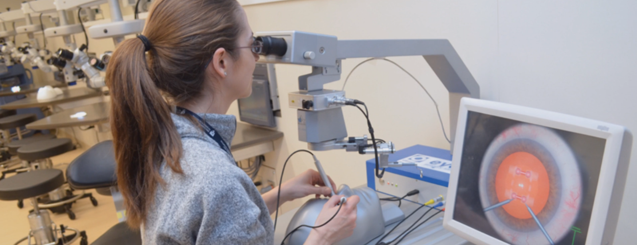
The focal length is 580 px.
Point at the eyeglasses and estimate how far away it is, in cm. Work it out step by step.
Position in the image: (253, 48)
Edge pixels: (204, 64), (262, 43)
Apparent size = sqrt((262 - 204)**2 + (64 - 43)**2) = 62 px
Actual size ~ 14.4 cm
Depth = focal length * actual size / apparent size = 580 * 14.4 / 62 = 134.7 cm
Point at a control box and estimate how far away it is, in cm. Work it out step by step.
Position in the image: (413, 175)
Edge pixels: (367, 181), (450, 168)
Apparent size = sqrt((450 - 367)**2 + (181 - 168)**2) = 84 px
Actual size ~ 25.4 cm
Depth = focal length * actual size / apparent size = 580 * 25.4 / 84 = 175.4 cm
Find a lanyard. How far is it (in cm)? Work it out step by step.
Position in the image: (208, 130)
Edge pixels: (178, 106), (232, 153)
Apparent size = sqrt((232 - 178)**2 + (153 - 106)**2) = 72 px
Actual size ~ 16.6 cm
Depth = focal length * actual size / apparent size = 580 * 16.6 / 72 = 133.7 cm
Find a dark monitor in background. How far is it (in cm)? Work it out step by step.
Position in the image: (261, 98)
Edge pixels: (257, 125), (267, 63)
Apparent size = sqrt((267 - 257)**2 + (125 - 63)**2) = 63 px
Actual size ~ 30.3 cm
Depth = focal length * actual size / apparent size = 580 * 30.3 / 63 = 279.0 cm
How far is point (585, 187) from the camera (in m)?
1.157
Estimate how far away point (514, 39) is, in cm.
169.3
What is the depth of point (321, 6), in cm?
230.9
